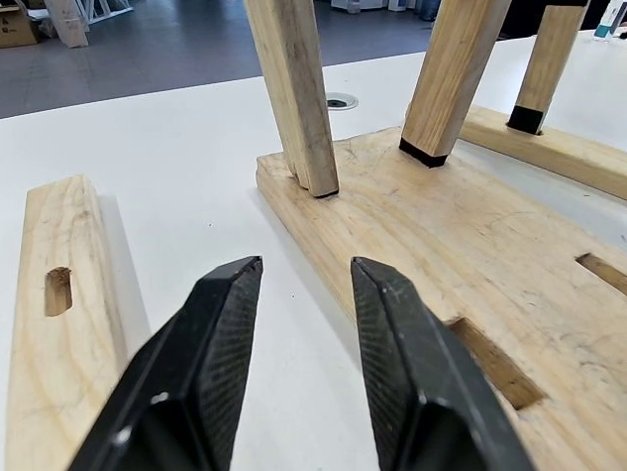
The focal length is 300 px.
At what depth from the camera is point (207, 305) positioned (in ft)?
0.221

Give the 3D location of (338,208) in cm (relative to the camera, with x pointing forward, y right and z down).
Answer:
(17.8, 1.5, -1.6)

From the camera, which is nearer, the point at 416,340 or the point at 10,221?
the point at 416,340

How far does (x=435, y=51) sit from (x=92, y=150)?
0.289m

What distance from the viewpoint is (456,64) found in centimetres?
18.6

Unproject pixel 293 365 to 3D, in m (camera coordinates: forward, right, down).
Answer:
(0.132, -0.009, 0.059)

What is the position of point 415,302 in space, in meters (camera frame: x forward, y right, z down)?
(0.069, 0.024, 0.016)

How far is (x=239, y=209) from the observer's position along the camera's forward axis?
217mm

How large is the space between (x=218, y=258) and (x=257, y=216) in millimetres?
45

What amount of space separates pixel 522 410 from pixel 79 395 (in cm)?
15.2

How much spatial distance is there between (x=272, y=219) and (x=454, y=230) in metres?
0.115

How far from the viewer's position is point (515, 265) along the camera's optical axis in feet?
0.480

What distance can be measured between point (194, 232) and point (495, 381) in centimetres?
18.1

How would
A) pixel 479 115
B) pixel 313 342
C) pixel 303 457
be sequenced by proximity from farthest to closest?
1. pixel 479 115
2. pixel 313 342
3. pixel 303 457

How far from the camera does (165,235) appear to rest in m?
0.194

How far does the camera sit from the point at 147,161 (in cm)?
26.3

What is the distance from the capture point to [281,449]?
10.8 centimetres

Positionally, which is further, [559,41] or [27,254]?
[559,41]

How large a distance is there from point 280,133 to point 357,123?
0.179 meters

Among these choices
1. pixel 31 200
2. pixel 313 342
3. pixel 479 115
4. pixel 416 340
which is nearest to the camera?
pixel 416 340

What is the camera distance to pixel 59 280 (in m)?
0.144

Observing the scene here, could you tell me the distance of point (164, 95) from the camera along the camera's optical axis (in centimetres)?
37.7

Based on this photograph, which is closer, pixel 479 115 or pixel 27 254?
pixel 27 254
